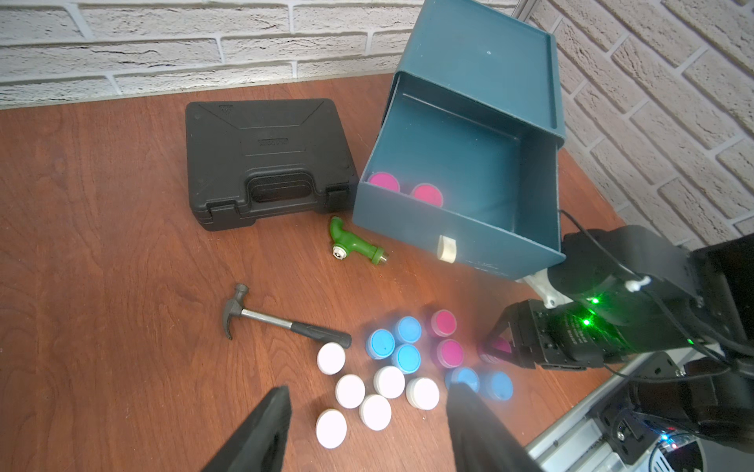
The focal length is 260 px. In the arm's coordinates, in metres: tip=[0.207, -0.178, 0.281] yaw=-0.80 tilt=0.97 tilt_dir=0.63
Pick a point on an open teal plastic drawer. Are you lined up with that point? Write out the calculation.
Open teal plastic drawer: at (461, 245)
Going straight down, the gripper lands at: (327, 393)
Error right in the picture ~ 0.102 m
Error up in the picture ~ 0.110 m
Picture right, in the arm's axes = (cos(yaw), sin(yaw)) = (cos(-0.80), sin(-0.80)) = (0.697, -0.717)
Picture up, in the arm's axes = (-sin(yaw), cos(yaw)) = (0.717, 0.697)
Move = error right * picture right + error up * picture up = 0.102 * (0.697, -0.717) + 0.110 * (0.717, 0.697) = (0.150, 0.004) m
New position = tip + move = (0.207, -0.178) + (0.150, 0.004) = (0.357, -0.174) m
Length of the move = sqrt(0.150**2 + 0.004**2) = 0.150 m
Lined up (within 0.02 m)? 0.150 >= 0.02, so no
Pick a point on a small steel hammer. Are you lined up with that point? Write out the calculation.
Small steel hammer: at (282, 322)
Going straight down, the gripper lands at: (327, 393)
Error right in the picture ~ -0.067 m
Error up in the picture ~ 0.078 m
Picture right, in the arm's axes = (cos(yaw), sin(yaw)) = (cos(-0.80), sin(-0.80)) = (0.697, -0.717)
Picture up, in the arm's axes = (-sin(yaw), cos(yaw)) = (0.717, 0.697)
Move = error right * picture right + error up * picture up = -0.067 * (0.697, -0.717) + 0.078 * (0.717, 0.697) = (0.009, 0.102) m
New position = tip + move = (0.207, -0.178) + (0.009, 0.102) = (0.216, -0.076) m
Length of the move = sqrt(0.009**2 + 0.102**2) = 0.102 m
Lined up (within 0.02 m)? 0.102 >= 0.02, so no
